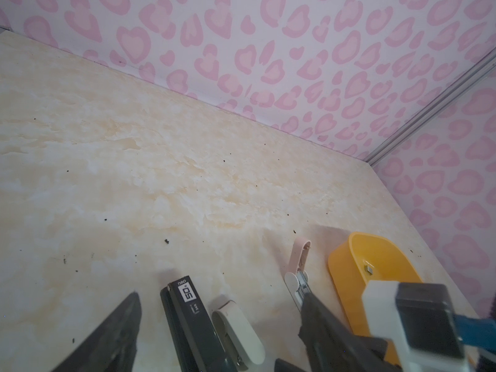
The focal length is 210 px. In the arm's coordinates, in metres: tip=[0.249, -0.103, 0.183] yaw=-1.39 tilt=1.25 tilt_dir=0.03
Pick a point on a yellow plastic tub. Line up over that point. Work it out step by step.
Yellow plastic tub: at (366, 250)
Spot straight below the gripper: (145, 356)
Gap right in the picture ~ 0.394 m
Gap up in the picture ~ 0.170 m
Picture right, in the arm's axes = (cos(yaw), sin(yaw)) = (cos(-1.39), sin(-1.39)) = (0.180, -0.984)
Picture up, in the arm's axes = (-sin(yaw), cos(yaw)) = (0.984, 0.180)
Move = gap right * picture right + gap up * picture up = 0.394 * (0.180, -0.984) + 0.170 * (0.984, 0.180) = (0.238, -0.357) m
New position = tip + move = (0.249, -0.103) + (0.238, -0.357) = (0.487, -0.460) m
Distance to move = sqrt(0.238**2 + (-0.357)**2) = 0.429 m
Lined up before the move (within 0.02 m)? 0.429 >= 0.02, so no
